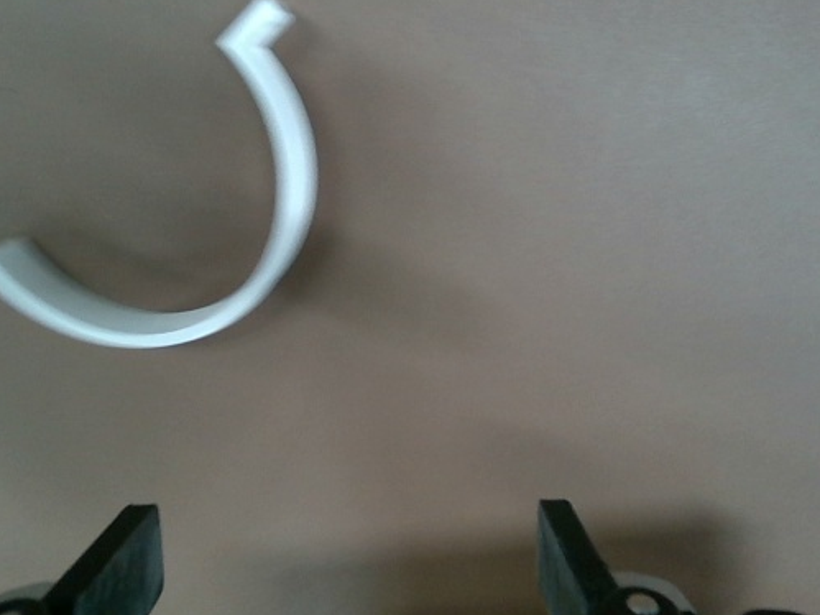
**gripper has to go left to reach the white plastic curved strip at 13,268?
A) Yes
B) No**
A

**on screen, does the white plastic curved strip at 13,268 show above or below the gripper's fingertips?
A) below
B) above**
B

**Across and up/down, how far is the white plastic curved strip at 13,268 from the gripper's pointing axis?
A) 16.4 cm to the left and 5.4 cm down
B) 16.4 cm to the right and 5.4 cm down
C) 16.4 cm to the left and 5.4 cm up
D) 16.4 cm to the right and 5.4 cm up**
C

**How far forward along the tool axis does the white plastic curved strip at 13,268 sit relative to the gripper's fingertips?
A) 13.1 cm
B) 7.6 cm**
A

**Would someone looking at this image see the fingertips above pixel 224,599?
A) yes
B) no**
A

